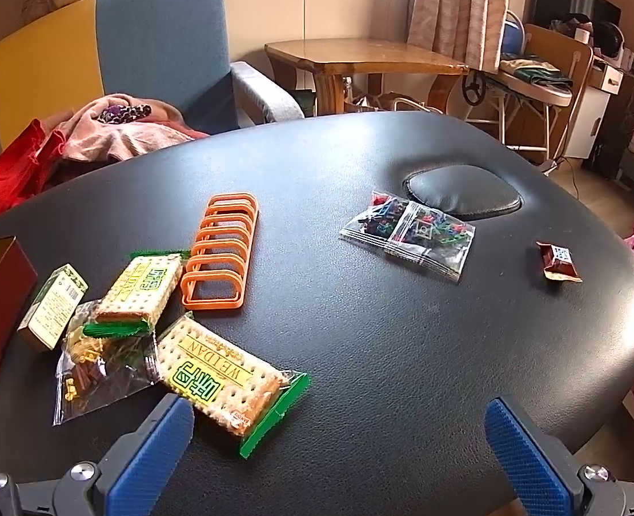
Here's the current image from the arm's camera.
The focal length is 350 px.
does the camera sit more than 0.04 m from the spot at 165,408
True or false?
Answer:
true
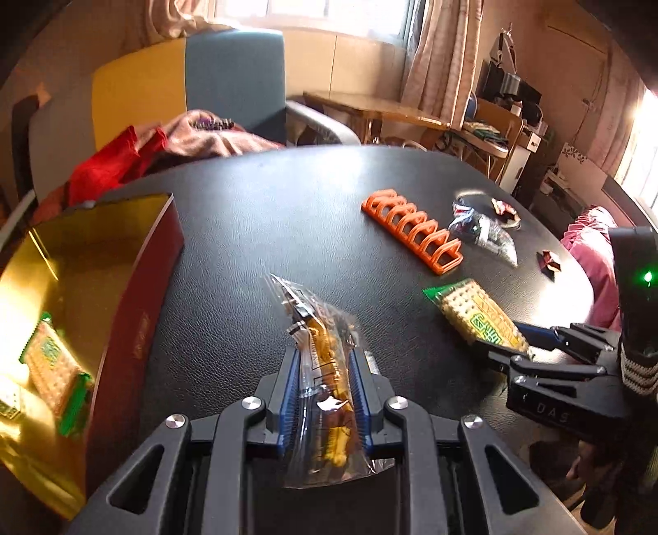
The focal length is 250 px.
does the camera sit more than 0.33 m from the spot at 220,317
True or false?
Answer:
false
